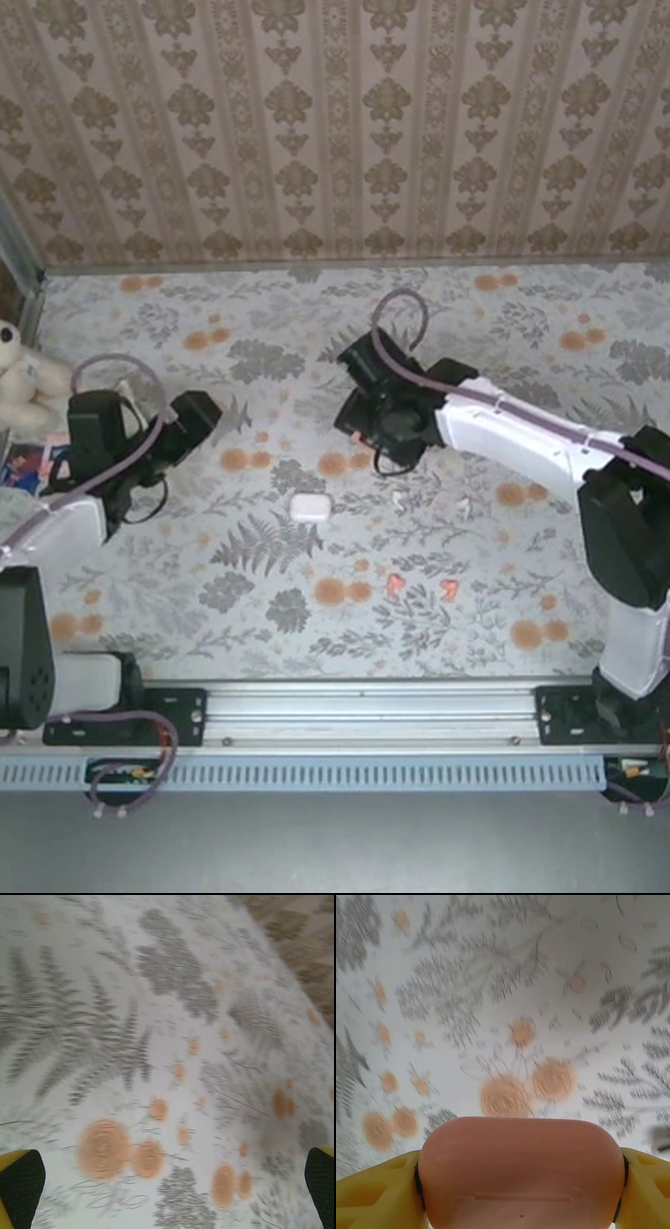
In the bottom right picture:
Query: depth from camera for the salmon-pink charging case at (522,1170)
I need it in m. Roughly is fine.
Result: 0.07
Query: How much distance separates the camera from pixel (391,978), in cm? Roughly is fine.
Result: 23
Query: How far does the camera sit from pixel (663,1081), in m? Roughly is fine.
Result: 0.15
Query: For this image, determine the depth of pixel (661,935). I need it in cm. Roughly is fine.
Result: 14
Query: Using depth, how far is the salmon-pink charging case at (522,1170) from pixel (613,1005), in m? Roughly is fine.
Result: 0.12
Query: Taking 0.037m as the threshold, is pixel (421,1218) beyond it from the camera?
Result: yes
